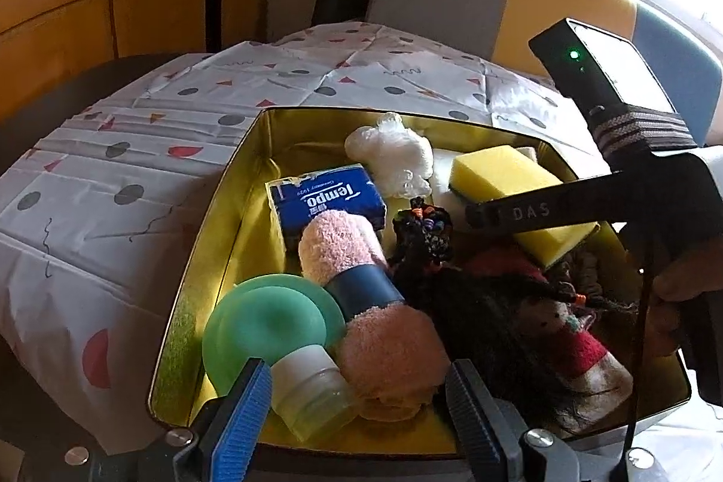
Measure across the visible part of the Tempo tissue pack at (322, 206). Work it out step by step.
True size ≈ 6.9 cm
Opposite edges: (278, 218), (378, 192)
Size in the image = sqrt((378 - 278)^2 + (218 - 192)^2) = 103 px
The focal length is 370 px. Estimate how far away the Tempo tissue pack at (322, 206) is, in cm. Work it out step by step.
Depth = focal length * true size / size in the image = 370 * 6.9 / 103 = 24.8 cm
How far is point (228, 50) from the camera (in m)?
0.56
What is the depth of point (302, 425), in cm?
14.0
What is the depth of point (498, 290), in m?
0.20
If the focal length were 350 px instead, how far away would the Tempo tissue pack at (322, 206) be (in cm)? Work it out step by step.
Depth = focal length * true size / size in the image = 350 * 6.9 / 103 = 23.4 cm
